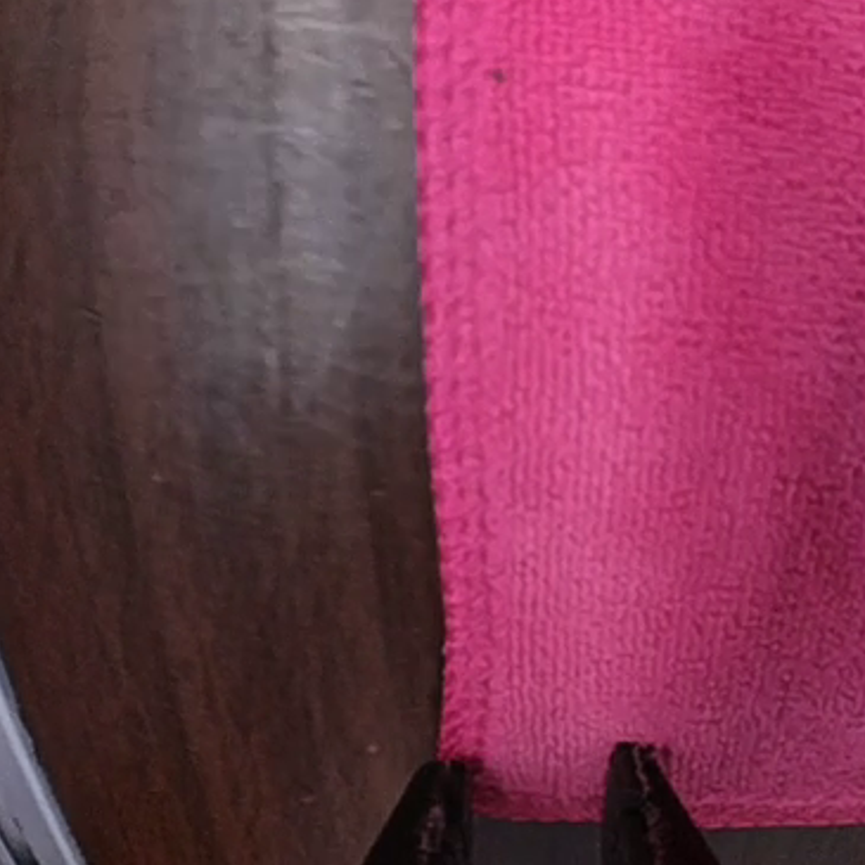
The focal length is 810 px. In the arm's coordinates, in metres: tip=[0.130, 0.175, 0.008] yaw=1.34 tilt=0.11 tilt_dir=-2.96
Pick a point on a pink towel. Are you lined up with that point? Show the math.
Pink towel: pixel (847, 124)
Where the gripper would land: (536, 797)
Gap right in the picture ≈ 0.030 m
Gap up in the picture ≈ 0.080 m
Picture right, in the arm's axes = (cos(yaw), sin(yaw)) = (cos(1.34), sin(1.34)) = (0.229, 0.973)
Picture up, in the arm's axes = (-sin(yaw), cos(yaw)) = (-0.973, 0.229)
Move = gap right · picture right + gap up · picture up = 0.030 · (0.229, 0.973) + 0.080 · (-0.973, 0.229) = (-0.071, 0.048) m
New position = tip + move = (0.130, 0.175) + (-0.071, 0.048) = (0.059, 0.223) m
Distance to move = √((-0.071)² + 0.048²) = 0.086 m
Lined up (within 0.02 m)? 0.086 ≥ 0.02, so no
